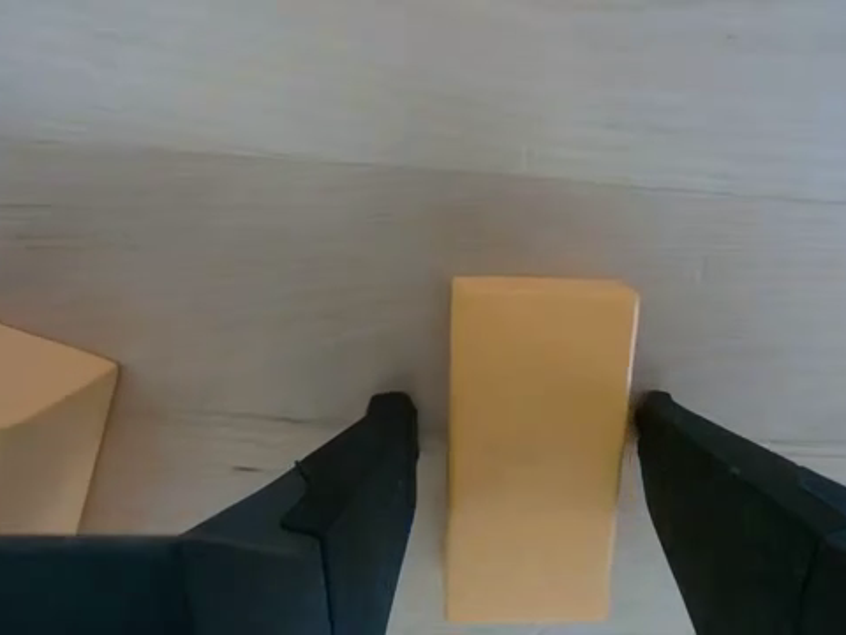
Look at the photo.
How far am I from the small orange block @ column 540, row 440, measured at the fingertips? The small orange block @ column 540, row 440 is located 17 millimeters from the end effector's fingertips.
